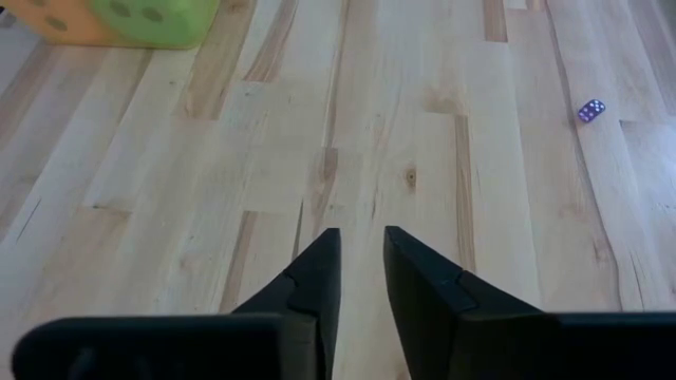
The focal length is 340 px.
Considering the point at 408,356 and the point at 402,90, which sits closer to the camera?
the point at 408,356

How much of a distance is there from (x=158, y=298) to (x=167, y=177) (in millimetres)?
96

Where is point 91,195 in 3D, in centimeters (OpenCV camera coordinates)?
(-19.6, 0.5, 27.3)

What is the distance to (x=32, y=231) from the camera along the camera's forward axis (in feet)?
0.853

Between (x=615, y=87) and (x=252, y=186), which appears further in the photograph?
(x=615, y=87)

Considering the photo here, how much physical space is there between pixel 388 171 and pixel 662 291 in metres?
0.207

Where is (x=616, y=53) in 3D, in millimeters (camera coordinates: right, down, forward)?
(275, -133, 332)

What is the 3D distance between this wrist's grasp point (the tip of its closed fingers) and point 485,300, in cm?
5.0

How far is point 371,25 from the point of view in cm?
35.3

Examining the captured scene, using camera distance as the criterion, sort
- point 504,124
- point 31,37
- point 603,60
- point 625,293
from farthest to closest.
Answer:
1. point 31,37
2. point 603,60
3. point 504,124
4. point 625,293

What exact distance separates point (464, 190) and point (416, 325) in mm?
213

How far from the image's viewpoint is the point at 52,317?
233 millimetres

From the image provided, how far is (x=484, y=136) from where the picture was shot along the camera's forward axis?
0.960 feet

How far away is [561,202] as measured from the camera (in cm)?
26.5

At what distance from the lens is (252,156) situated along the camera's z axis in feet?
0.940

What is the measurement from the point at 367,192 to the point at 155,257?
6.49 inches

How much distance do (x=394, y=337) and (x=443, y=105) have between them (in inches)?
7.87

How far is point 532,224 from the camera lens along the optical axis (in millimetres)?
258

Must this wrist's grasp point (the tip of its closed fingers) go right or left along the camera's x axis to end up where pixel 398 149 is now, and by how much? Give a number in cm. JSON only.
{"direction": "right", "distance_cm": 4.2}

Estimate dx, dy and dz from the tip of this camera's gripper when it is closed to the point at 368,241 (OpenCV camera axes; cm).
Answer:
(1.3, 2.0, 14.5)

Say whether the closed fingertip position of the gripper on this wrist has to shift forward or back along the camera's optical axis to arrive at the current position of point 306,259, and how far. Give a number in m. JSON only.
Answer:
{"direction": "back", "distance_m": 0.028}

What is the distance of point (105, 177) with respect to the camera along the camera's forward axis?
0.280 m

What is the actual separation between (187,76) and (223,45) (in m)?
0.049

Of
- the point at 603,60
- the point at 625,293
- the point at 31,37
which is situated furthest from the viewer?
the point at 31,37

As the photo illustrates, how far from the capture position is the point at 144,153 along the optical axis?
0.289 m

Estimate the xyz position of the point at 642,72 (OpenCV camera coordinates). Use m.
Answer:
(0.290, -0.110, 0.321)

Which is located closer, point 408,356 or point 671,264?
point 408,356
